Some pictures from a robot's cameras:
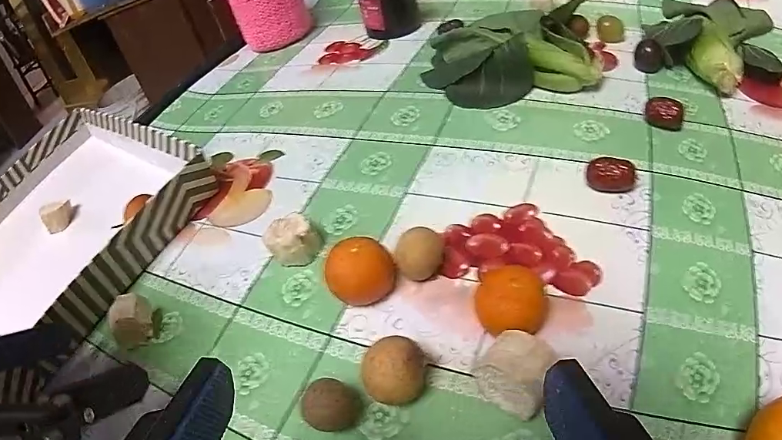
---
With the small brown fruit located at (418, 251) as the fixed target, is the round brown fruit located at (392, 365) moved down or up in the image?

up

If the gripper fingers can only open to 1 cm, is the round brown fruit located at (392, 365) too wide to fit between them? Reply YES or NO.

YES

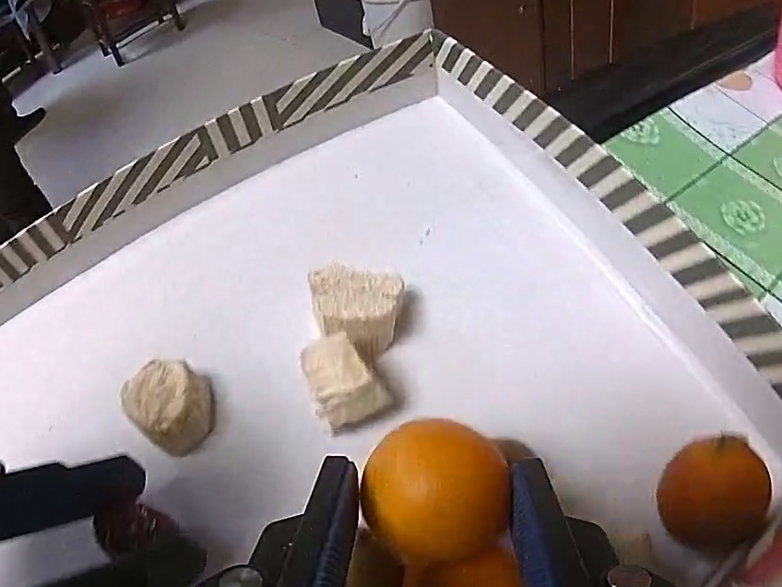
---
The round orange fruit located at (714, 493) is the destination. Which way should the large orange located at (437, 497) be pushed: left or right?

right

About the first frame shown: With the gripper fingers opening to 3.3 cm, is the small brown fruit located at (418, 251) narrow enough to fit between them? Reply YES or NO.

YES

